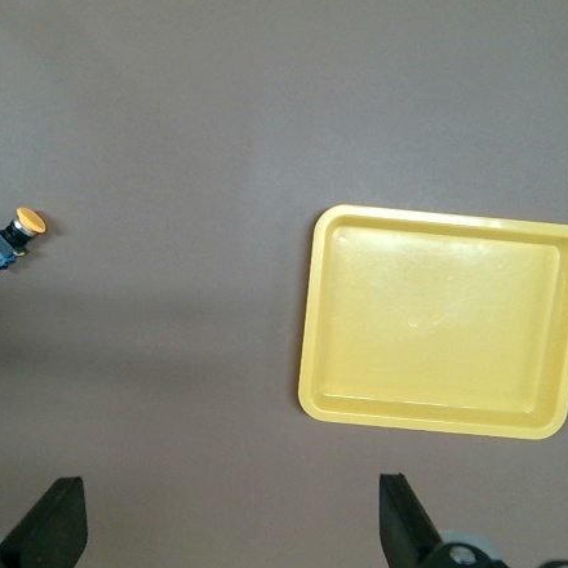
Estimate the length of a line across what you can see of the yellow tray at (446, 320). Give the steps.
Actual size ~ 26.5 cm
Opposite edges: (436, 430), (455, 214)
Apparent size = sqrt((455 - 436)**2 + (430 - 214)**2) = 217 px
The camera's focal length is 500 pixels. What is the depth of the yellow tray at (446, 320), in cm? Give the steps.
Depth = focal length * actual size / apparent size = 500 * 26.5 / 217 = 61.1 cm
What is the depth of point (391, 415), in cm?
62.3
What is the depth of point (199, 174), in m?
0.61
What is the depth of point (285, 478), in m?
0.66
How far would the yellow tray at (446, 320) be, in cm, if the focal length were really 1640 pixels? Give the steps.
Depth = focal length * actual size / apparent size = 1640 * 26.5 / 217 = 200.3 cm
